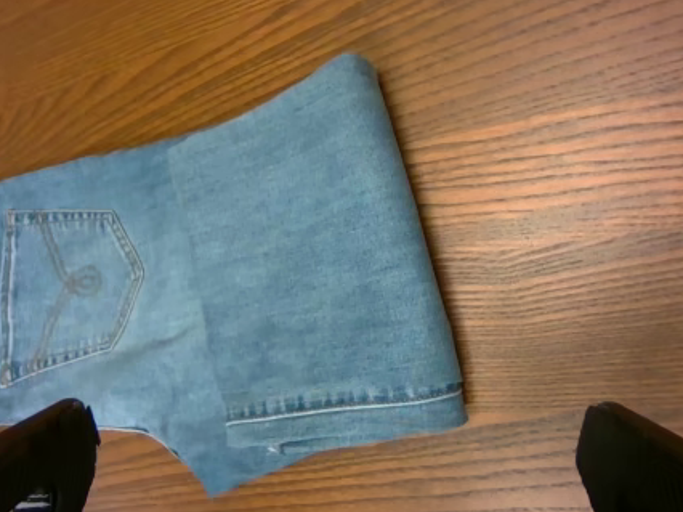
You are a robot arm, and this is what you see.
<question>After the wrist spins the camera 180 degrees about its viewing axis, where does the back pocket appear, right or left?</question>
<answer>right</answer>
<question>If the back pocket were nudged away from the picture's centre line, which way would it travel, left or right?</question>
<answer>left</answer>
